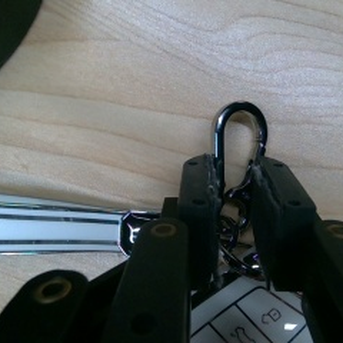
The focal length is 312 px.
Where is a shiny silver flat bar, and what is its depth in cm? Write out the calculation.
Position in the image: (12, 220)
Opposite edges: (28, 253), (31, 199)
Apparent size = √((31 − 28)² + (253 − 199)²) = 54 px
True size ≈ 1.8 cm
Depth = focal length × true size ÷ apparent size = 312 × 1.8 ÷ 54 = 10.4 cm
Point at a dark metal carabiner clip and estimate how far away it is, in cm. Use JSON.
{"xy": [240, 129], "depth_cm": 11.3}
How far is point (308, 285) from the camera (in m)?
0.072
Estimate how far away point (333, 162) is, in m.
0.114
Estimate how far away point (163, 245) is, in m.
0.064
